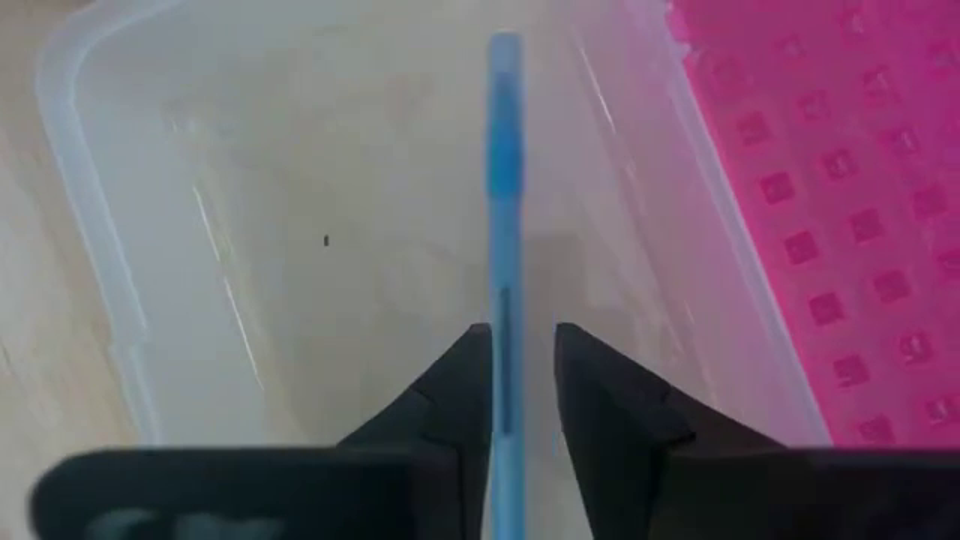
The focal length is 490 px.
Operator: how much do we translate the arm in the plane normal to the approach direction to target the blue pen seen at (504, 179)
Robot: 0.4 cm to the left and 3.1 cm up
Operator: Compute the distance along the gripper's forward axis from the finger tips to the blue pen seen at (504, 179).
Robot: 3.9 cm
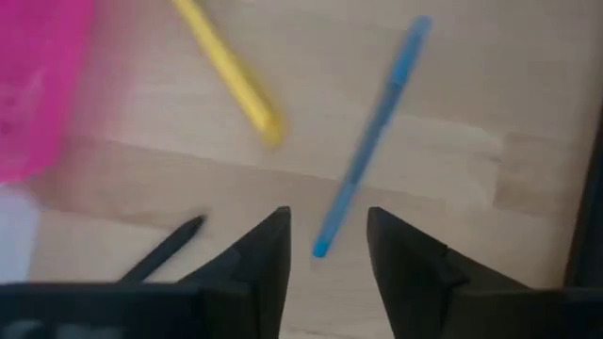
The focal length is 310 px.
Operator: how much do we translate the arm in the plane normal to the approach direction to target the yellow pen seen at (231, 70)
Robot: 5.1 cm to the left and 4.6 cm up
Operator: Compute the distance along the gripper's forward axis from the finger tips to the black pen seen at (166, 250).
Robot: 5.8 cm
